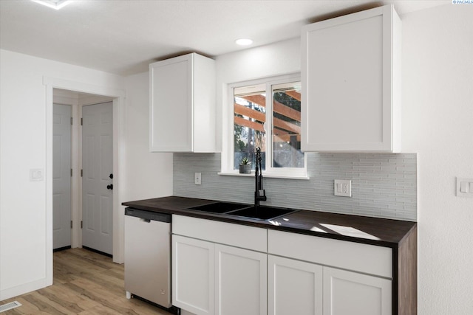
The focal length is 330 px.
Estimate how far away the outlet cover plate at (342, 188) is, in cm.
244.9
